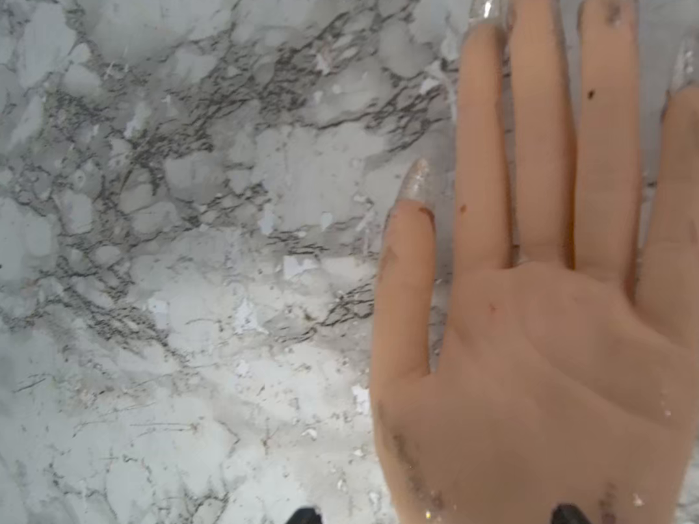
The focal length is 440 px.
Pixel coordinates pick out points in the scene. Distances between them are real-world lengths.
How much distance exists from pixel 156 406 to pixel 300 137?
150 mm

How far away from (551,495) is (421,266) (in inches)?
2.35

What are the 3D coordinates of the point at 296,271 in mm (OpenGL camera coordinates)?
(-21, -4, -193)

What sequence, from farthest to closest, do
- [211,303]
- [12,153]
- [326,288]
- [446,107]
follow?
[12,153] > [211,303] > [326,288] > [446,107]

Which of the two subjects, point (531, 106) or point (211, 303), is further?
point (211, 303)

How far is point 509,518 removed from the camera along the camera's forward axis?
0.09 m

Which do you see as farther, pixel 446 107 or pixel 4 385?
pixel 4 385

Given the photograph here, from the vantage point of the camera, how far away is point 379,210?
0.17 metres

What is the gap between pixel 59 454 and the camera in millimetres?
290

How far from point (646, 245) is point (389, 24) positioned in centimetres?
12.1

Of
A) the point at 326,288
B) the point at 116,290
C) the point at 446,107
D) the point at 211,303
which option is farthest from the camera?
the point at 116,290

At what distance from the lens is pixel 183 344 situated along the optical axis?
23.1 cm

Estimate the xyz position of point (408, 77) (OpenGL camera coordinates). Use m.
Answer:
(0.023, 0.064, -0.165)

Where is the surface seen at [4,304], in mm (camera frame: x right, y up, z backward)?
(-217, -27, -322)

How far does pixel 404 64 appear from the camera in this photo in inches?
6.53

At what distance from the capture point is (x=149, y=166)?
0.24 m

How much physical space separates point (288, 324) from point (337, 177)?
0.06 meters

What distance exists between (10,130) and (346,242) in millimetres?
258

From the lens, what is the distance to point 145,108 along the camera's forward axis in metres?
0.25

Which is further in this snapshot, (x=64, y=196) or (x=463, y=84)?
(x=64, y=196)

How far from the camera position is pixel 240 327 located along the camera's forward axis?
21.1cm

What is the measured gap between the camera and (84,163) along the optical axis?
0.28 m

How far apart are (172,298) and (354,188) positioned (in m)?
0.12
